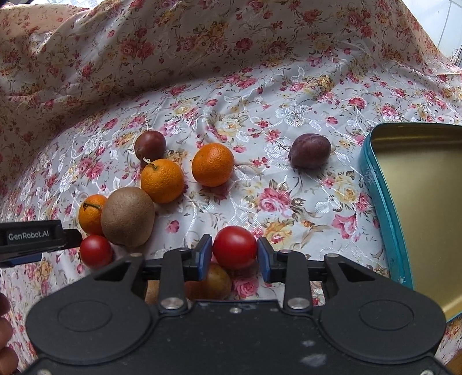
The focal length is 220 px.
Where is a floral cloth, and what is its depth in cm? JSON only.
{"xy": [249, 76], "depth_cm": 28.0}
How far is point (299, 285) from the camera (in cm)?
6.5
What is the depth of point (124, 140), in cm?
25.1
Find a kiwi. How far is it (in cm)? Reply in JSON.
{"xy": [129, 211], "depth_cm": 15.5}
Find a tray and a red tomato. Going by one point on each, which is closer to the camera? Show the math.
Tray: at (409, 164), depth ≈ 18.7 cm
Red tomato: at (234, 245), depth ≈ 12.6 cm
Comparison: 12.6 < 18.7
Answer: red tomato
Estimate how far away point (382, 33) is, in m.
0.241
